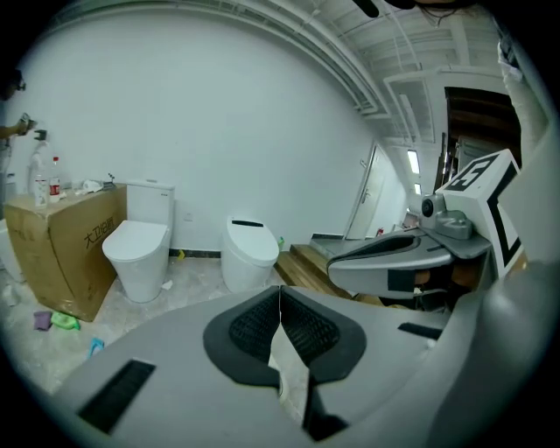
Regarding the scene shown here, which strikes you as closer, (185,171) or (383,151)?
(185,171)

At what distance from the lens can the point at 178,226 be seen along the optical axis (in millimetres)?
1125

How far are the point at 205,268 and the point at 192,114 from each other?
1486 mm

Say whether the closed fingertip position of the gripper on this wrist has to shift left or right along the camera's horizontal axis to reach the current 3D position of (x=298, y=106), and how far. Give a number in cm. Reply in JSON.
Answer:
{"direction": "right", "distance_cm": 21.7}

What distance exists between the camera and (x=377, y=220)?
136.94 inches

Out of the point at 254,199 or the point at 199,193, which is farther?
the point at 254,199

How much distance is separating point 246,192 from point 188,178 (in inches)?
23.08

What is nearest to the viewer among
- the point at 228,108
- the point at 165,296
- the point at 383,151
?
the point at 165,296

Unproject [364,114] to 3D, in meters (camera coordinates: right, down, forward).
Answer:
(1.551, -1.987, 1.769)

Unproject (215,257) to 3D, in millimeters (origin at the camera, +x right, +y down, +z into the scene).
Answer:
(-750, 416, 1429)

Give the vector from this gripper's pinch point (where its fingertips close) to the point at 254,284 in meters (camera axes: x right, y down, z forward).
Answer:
(-0.213, 0.448, 0.876)

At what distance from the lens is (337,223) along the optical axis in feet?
8.007

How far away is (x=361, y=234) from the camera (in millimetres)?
3181

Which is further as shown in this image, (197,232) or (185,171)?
(197,232)

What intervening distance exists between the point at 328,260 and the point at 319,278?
41.4cm

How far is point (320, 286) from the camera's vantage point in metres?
1.355

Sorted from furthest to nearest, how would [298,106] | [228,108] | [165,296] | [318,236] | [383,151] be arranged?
[383,151], [318,236], [298,106], [228,108], [165,296]

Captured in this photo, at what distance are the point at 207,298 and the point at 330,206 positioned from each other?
2.091m

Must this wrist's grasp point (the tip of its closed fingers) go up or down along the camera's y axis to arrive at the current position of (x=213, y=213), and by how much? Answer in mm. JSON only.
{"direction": "up", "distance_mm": 147}

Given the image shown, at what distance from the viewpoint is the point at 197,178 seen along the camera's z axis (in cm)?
108.3

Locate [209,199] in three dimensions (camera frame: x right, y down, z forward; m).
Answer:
(-0.693, -0.220, 1.204)

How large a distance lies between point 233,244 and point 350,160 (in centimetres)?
227.1

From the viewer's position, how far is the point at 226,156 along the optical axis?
3.738ft

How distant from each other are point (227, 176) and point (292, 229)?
1119mm

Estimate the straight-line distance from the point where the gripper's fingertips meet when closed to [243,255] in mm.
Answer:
821

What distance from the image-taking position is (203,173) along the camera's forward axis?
109.4 cm

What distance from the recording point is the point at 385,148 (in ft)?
8.179
